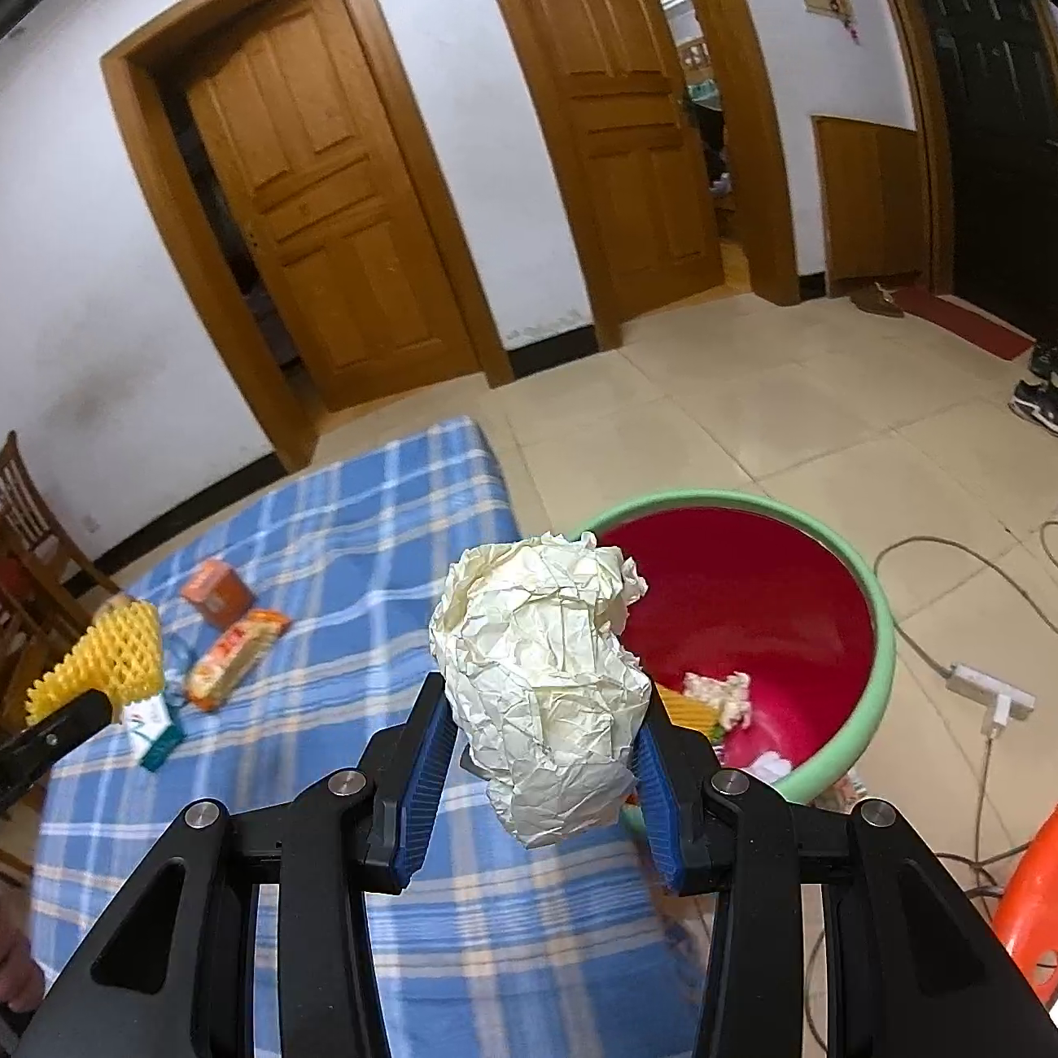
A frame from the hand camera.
> teleop here, will the paper ball @ x=548, y=684 fit between the pads at 0.97 inches open? (Y/N)
N
> So which is further, the red bin @ x=873, y=652 or the paper ball @ x=548, y=684?
The red bin
